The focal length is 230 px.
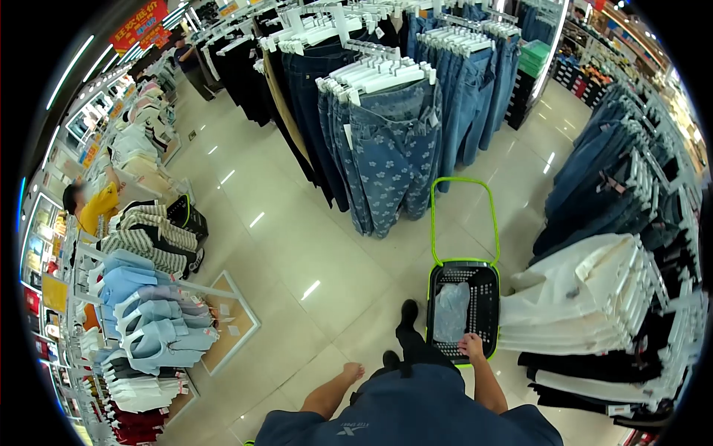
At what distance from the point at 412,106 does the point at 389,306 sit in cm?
122.5

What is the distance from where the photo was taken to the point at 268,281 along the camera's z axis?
5.692 feet

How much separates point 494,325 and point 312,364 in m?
1.203

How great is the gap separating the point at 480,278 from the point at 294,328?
129.6cm

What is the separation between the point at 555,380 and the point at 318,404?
1.089 meters

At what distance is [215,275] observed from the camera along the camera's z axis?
1.757 meters

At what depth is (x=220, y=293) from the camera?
155.0cm

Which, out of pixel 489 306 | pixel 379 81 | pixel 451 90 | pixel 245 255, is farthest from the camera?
pixel 245 255

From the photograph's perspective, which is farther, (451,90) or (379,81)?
(451,90)

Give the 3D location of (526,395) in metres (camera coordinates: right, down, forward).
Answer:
(1.162, 1.144, 1.065)

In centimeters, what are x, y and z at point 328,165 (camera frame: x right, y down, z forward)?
(-18.1, -34.1, 100.3)

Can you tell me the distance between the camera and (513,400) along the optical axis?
117.3cm

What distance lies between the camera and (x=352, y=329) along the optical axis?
57.20 inches

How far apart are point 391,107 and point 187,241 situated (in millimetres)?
1485

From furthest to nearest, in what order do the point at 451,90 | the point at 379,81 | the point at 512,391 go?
the point at 512,391 > the point at 451,90 > the point at 379,81

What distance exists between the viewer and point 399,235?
1651 mm

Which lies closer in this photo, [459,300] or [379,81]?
[379,81]

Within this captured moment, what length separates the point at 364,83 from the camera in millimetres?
552

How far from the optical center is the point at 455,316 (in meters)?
1.343

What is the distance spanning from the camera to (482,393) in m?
0.419

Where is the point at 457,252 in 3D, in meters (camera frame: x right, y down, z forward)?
(0.621, 0.088, 1.504)

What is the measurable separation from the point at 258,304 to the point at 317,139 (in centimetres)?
140.1

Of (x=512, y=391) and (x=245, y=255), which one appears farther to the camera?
(x=245, y=255)
